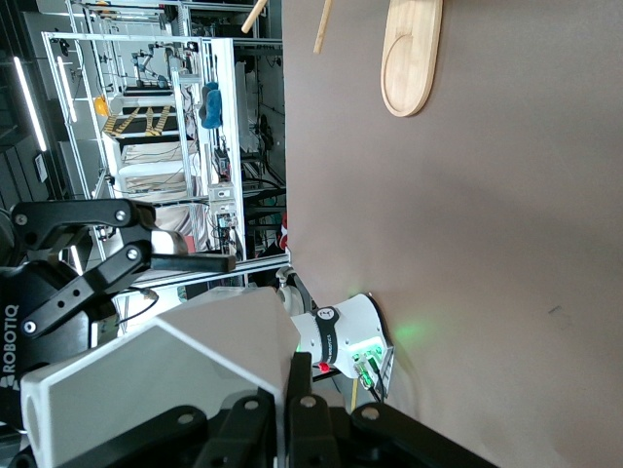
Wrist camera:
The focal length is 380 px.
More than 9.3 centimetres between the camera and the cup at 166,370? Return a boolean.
True

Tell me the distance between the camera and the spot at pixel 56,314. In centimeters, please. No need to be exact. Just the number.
24

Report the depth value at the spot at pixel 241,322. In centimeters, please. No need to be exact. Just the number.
16

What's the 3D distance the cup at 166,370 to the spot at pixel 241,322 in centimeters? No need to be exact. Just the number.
4

